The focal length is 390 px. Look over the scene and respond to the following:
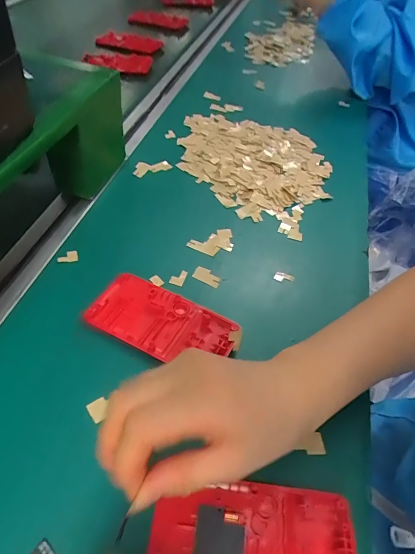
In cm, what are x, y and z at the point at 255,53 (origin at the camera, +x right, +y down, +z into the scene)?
(9.8, -45.0, 77.9)

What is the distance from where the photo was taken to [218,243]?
1.314 feet

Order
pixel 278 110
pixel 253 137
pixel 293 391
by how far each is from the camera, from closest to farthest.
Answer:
pixel 293 391, pixel 253 137, pixel 278 110

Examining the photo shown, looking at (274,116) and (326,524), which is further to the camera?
(274,116)

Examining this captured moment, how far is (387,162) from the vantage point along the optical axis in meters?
0.907

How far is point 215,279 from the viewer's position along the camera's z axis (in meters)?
0.371

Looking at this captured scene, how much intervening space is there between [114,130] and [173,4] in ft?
2.457

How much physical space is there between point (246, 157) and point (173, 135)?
0.110 m

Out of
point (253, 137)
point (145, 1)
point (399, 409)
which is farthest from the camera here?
point (145, 1)

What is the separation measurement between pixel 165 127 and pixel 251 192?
171mm

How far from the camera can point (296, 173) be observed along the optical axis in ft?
1.643

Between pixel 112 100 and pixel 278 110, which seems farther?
pixel 278 110

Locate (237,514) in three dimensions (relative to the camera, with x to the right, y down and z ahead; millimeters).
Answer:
(19, 148, 241)

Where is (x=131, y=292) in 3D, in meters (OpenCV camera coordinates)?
(-0.067, 0.014, 0.345)

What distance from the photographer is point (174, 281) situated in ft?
1.216

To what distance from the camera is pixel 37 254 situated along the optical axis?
379 millimetres

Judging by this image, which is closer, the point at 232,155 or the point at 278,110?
the point at 232,155

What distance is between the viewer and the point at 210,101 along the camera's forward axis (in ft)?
2.023

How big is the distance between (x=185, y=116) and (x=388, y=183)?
464mm

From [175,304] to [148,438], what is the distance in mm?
166

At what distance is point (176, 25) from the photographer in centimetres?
82.7

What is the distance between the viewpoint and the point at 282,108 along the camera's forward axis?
27.91 inches
